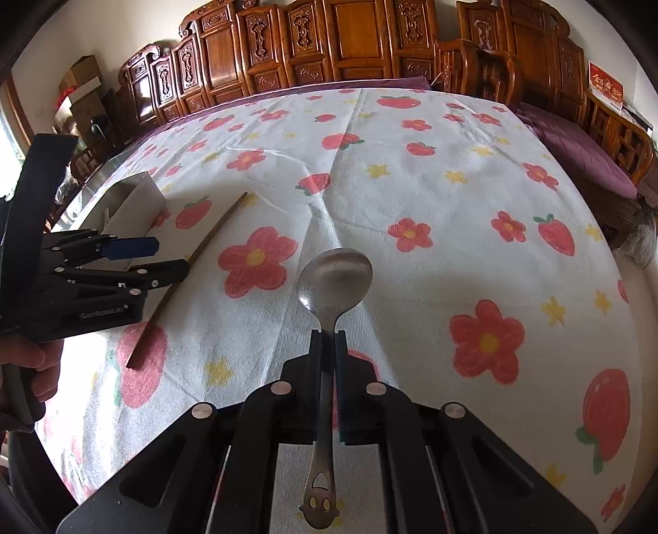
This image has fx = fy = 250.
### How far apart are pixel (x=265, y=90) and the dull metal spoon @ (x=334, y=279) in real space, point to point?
Around 1298 mm, point to point.

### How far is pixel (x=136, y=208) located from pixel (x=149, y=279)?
Estimated: 167 mm.

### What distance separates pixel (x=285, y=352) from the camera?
Roughly 151 mm.

